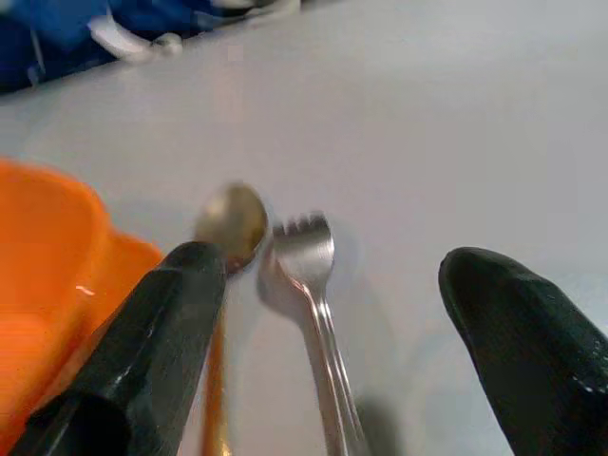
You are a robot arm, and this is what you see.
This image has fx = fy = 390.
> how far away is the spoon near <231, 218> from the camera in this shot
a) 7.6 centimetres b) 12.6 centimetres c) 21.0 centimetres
c
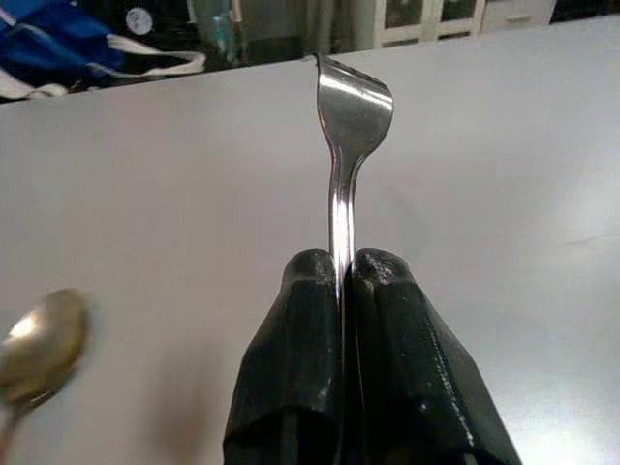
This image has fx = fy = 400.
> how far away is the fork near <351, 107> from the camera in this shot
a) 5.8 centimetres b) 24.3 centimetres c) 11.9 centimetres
c
